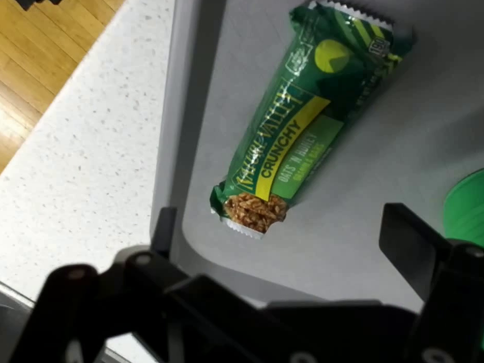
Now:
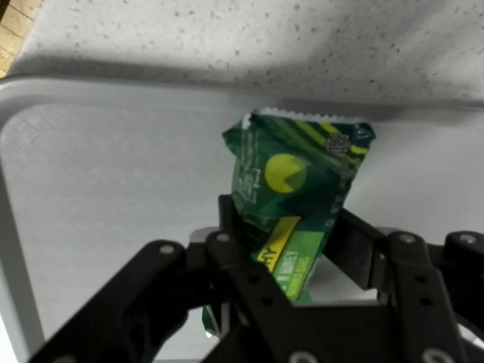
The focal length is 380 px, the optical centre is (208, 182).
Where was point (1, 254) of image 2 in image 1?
[197, 97]
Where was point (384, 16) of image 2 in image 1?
out of view
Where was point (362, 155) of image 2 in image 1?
moved
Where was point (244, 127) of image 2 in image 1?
moved
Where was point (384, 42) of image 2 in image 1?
out of view
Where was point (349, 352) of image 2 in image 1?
on the gripper
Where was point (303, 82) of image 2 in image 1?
out of view
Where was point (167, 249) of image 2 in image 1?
on the gripper
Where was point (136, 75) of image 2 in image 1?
out of view
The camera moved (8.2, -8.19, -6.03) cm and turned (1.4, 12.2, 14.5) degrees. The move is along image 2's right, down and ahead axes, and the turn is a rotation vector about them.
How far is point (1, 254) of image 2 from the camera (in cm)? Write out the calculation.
Match in image 1: (197, 97)
Lens distortion: small
With the camera's turn undone = (197, 97) rotated by (-1.4, -12.2, -14.5) degrees = (95, 120)
Disparity in y = 120 − 254 = -134 px
Pixels from centre = 120 − 182 = -62 px
Depth = (focal length × move down − pixels from centre × move ahead) ÷ disparity = (380 × (-8.19) − (-62) × (-6.03)) ÷ (-134) = (-3112.2 − 373.86) ÷ (-134) = -3486.06 ÷ (-134) = 26.0 cm
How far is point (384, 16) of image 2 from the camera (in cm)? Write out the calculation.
Match in image 1: out of view, so can't triangulate
Depth ≈ 18.2 cm
